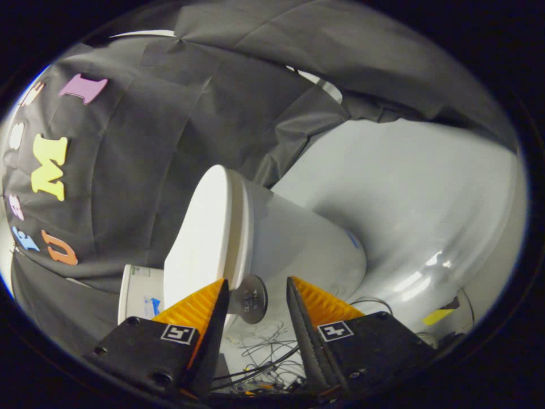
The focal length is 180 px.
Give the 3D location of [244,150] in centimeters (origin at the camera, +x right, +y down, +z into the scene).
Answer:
(-14.0, -32.3, 91.4)

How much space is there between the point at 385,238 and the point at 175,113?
96.9cm

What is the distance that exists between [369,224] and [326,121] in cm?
56.3

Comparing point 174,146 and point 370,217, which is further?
point 174,146

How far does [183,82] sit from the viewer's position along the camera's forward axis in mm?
560

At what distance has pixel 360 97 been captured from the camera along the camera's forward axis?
502 millimetres

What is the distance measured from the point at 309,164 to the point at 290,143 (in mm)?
199

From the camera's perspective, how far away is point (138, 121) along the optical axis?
583 mm

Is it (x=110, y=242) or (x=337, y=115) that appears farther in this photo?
(x=110, y=242)

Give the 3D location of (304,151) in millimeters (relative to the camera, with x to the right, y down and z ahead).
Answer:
(156, -295, 847)

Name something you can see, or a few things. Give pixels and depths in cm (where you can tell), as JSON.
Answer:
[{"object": "toilet", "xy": [305, 244]}, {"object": "white tank", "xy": [139, 295], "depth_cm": 37.4}, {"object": "yellow strip", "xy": [437, 316]}, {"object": "floor", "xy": [401, 187], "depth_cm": 38.9}]

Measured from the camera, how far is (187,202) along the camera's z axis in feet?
3.084

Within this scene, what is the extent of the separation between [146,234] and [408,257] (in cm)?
122.1

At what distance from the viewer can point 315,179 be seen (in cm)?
70.0

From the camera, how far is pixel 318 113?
2.384 ft

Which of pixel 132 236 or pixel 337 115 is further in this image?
pixel 132 236

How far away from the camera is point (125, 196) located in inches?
28.65

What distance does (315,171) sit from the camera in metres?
0.720
